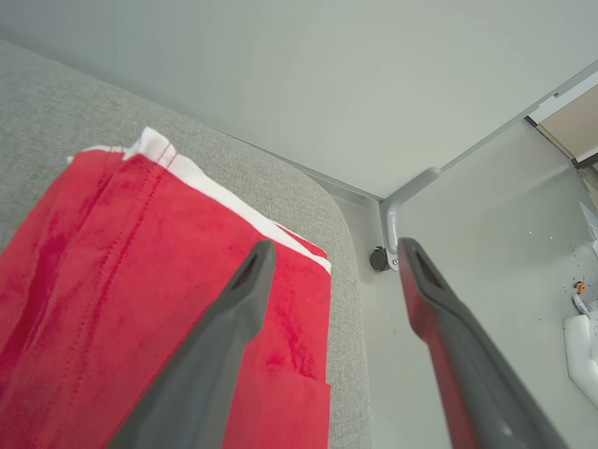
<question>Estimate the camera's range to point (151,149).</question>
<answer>Close to 158 millimeters.</answer>
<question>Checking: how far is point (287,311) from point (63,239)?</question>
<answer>About 120 millimeters, straight-line.</answer>
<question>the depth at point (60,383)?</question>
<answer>About 106 millimeters from the camera.</answer>
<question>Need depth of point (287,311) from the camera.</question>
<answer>194 millimeters, roughly.</answer>
